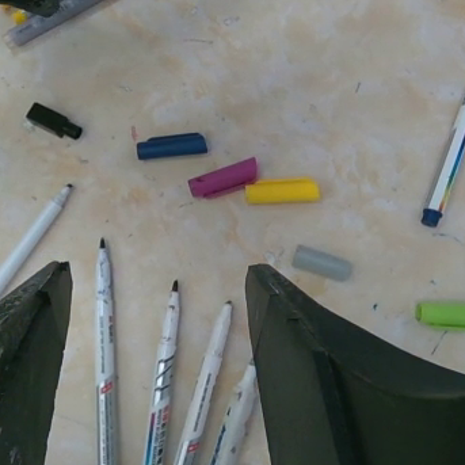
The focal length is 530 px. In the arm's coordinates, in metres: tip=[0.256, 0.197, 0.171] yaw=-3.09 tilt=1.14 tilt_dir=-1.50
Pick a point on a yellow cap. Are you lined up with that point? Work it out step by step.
Yellow cap: at (296, 190)
Where the gripper would land if lowered vertically: (179, 310)
Gap right in the image ~ 0.067 m
Gap up in the image ~ 0.066 m
Image right, in the arm's axes = (cos(yaw), sin(yaw)) = (cos(-3.09), sin(-3.09)) = (-0.999, -0.052)
Image up, in the arm's axes = (-sin(yaw), cos(yaw)) = (0.052, -0.999)
Move = gap right * image right + gap up * image up = 0.067 * (-0.999, -0.052) + 0.066 * (0.052, -0.999) = (-0.064, -0.069) m
New position = tip + move = (0.256, 0.197) + (-0.064, -0.069) = (0.192, 0.128) m
Distance to move = sqrt((-0.064)**2 + (-0.069)**2) = 0.094 m
Lined up (within 0.02 m)? 0.094 >= 0.02, so no
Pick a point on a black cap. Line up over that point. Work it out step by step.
Black cap: at (39, 115)
Where the gripper would land if lowered vertically: (179, 310)
Gap right in the image ~ -0.085 m
Gap up in the image ~ 0.117 m
Image right, in the arm's axes = (cos(yaw), sin(yaw)) = (cos(-3.09), sin(-3.09)) = (-0.999, -0.052)
Image up, in the arm's axes = (-sin(yaw), cos(yaw)) = (0.052, -0.999)
Move = gap right * image right + gap up * image up = -0.085 * (-0.999, -0.052) + 0.117 * (0.052, -0.999) = (0.091, -0.112) m
New position = tip + move = (0.256, 0.197) + (0.091, -0.112) = (0.347, 0.085) m
Distance to move = sqrt(0.091**2 + (-0.112)**2) = 0.144 m
Lined up already (within 0.02 m)? 0.144 >= 0.02, so no
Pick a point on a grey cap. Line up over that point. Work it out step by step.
Grey cap: at (311, 259)
Where the gripper would land if lowered vertically: (179, 310)
Gap right in the image ~ 0.073 m
Gap up in the image ~ 0.026 m
Image right, in the arm's axes = (cos(yaw), sin(yaw)) = (cos(-3.09), sin(-3.09)) = (-0.999, -0.052)
Image up, in the arm's axes = (-sin(yaw), cos(yaw)) = (0.052, -0.999)
Move = gap right * image right + gap up * image up = 0.073 * (-0.999, -0.052) + 0.026 * (0.052, -0.999) = (-0.072, -0.030) m
New position = tip + move = (0.256, 0.197) + (-0.072, -0.030) = (0.184, 0.167) m
Distance to move = sqrt((-0.072)**2 + (-0.030)**2) = 0.078 m
Lined up already (within 0.02 m)? 0.078 >= 0.02, so no
